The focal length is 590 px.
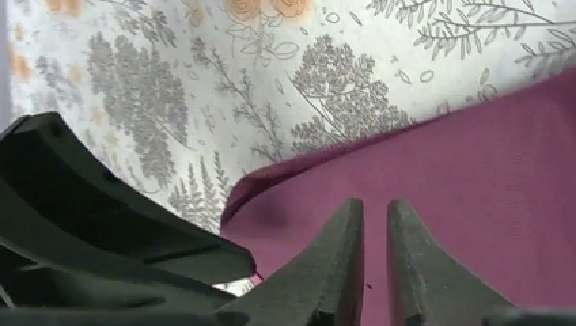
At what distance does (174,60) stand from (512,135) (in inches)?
9.91

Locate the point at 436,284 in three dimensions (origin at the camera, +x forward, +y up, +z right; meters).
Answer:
(0.087, -0.018, 0.022)

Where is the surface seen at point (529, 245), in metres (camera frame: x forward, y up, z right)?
(0.211, -0.031, 0.090)

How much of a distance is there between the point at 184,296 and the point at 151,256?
0.126 ft

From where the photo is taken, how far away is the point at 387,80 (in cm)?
25.4

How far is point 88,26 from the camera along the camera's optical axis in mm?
489

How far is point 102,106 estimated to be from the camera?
504mm

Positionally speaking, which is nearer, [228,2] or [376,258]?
[376,258]

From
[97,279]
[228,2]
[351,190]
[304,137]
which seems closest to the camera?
[97,279]

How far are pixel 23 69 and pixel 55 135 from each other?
403 millimetres

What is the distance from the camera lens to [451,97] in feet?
0.751

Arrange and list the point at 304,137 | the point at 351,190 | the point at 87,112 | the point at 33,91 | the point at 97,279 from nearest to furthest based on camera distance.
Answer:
1. the point at 97,279
2. the point at 351,190
3. the point at 304,137
4. the point at 87,112
5. the point at 33,91

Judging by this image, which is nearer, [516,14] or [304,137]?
[516,14]

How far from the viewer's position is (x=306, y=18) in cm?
28.6

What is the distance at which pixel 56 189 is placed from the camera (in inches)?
11.22

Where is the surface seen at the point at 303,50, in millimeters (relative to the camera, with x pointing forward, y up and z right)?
(293, 56, 8)

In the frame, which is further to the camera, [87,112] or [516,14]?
[87,112]

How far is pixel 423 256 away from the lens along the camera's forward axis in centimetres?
9.9

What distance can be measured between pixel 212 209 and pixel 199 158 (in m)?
0.035

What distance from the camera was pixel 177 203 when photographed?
44.1cm

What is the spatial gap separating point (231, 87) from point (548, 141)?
202 millimetres

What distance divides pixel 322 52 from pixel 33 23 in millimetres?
405

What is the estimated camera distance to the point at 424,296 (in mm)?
82
